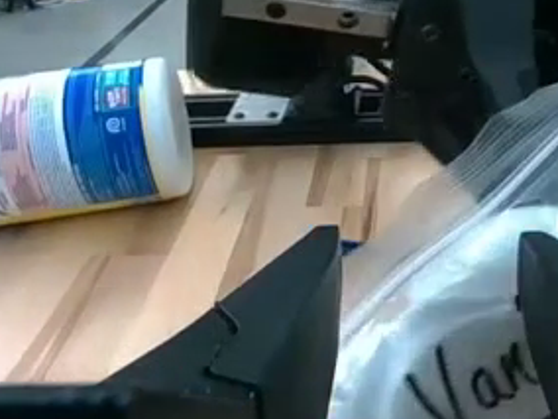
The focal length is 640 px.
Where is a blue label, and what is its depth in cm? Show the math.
Location: (103, 89)
Opposite edges: (100, 68), (115, 201)
Size in pixels = √((115 − 100)² + (201 − 68)²) = 134 px
True size ≈ 9.4 cm
Depth = focal length × true size ÷ size in pixels = 640 × 9.4 ÷ 134 = 44.9 cm
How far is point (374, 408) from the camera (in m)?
0.115
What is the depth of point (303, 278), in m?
0.086
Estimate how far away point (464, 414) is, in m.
0.115
